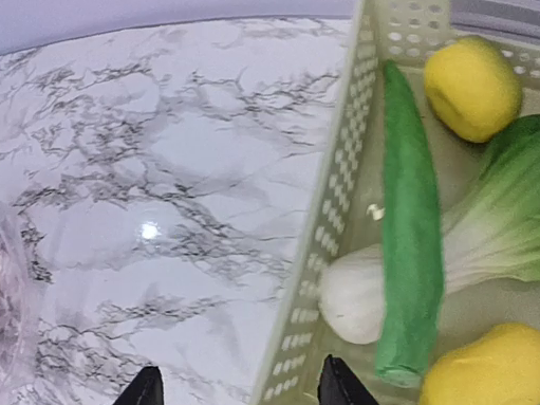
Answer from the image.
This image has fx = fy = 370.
[request] Suppose the lemon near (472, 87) is slid to the left in the camera's view while the gripper stays still. Relative to the gripper, is the lemon moving toward it or away from it? Format: JSON
[reply] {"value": "toward it"}
[request] To get closer to the lemon, which way should the gripper slide sideways in the camera's view, right or left? Format: JSON
[reply] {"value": "right"}
